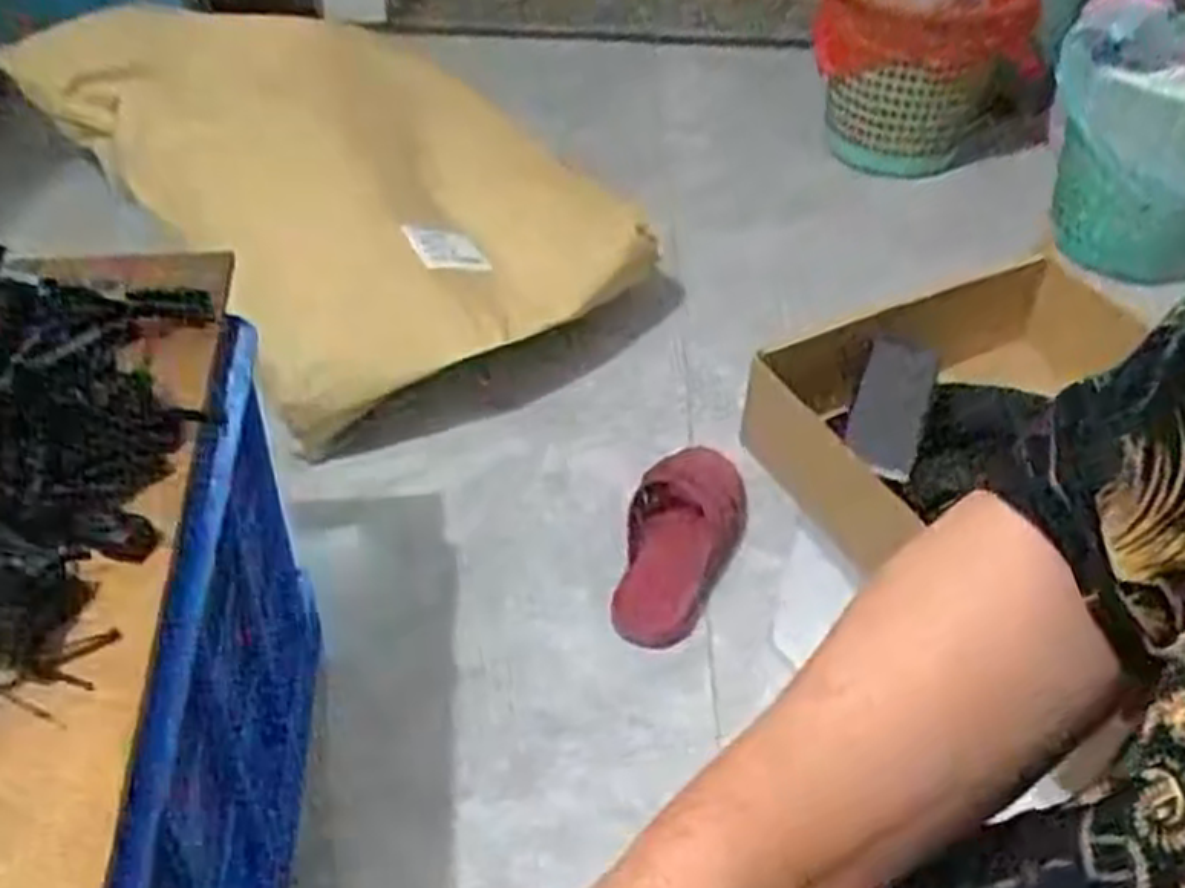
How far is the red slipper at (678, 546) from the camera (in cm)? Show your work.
Opposite edges: (719, 451), (625, 639)
Physical size across the view ~ 18.5 cm
Size in the image = sqrt((719 - 625)**2 + (639 - 451)**2) = 210 px
Focal length ~ 1130 px
Depth = focal length * physical size / size in the image = 1130 * 18.5 / 210 = 99.5 cm
